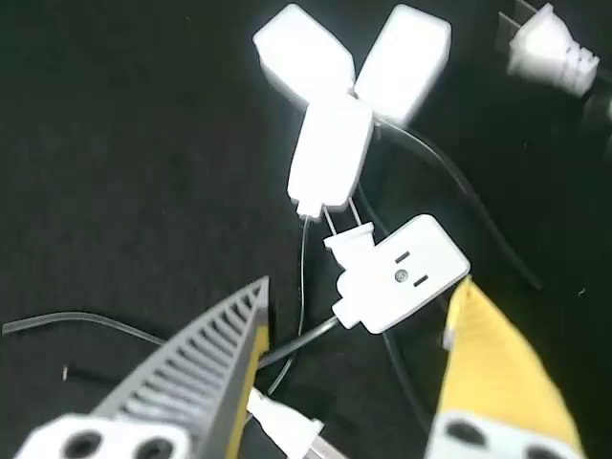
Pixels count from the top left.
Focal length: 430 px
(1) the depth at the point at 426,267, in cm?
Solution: 18.7 cm, roughly.
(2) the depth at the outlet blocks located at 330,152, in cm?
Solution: 20.2 cm, roughly.
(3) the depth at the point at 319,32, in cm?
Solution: 22.5 cm, roughly.
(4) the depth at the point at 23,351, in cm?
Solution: 22.1 cm, roughly.
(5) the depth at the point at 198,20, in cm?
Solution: 26.7 cm, roughly.
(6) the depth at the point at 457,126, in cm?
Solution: 22.8 cm, roughly.
